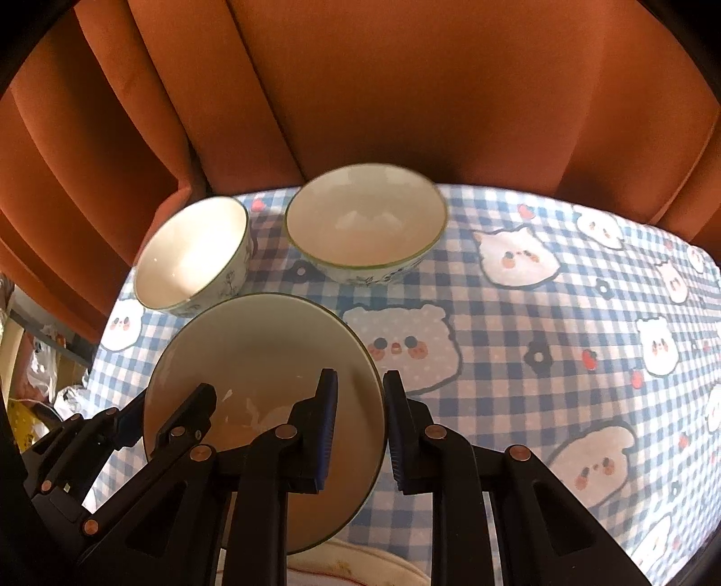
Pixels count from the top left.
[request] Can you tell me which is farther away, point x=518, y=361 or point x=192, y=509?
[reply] Point x=518, y=361.
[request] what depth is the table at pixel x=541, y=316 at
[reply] 21.8 cm.
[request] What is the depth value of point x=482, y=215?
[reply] 28.5 cm.
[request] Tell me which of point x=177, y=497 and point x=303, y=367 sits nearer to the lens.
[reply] Point x=177, y=497.
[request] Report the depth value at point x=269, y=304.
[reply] 13.0 cm.
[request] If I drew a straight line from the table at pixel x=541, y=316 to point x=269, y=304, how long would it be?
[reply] 23.1 cm.
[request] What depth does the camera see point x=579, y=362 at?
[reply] 19.1 cm.
